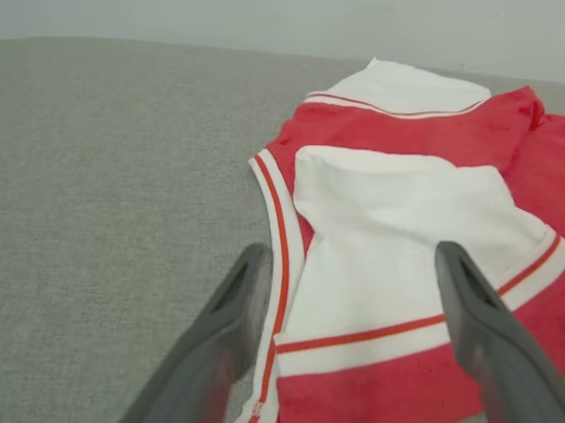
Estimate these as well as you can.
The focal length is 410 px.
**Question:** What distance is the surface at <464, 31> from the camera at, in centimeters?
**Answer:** Somewhere near 61.7 cm.

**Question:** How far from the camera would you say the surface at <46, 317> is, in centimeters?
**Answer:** Somewhere near 19.5 cm.

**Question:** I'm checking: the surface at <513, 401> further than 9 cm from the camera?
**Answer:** nope

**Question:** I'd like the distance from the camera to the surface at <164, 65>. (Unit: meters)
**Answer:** I'd estimate 0.372 m.

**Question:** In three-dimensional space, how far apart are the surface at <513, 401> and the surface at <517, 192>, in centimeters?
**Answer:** approx 21.5 cm

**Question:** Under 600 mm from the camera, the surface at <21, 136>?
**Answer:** yep

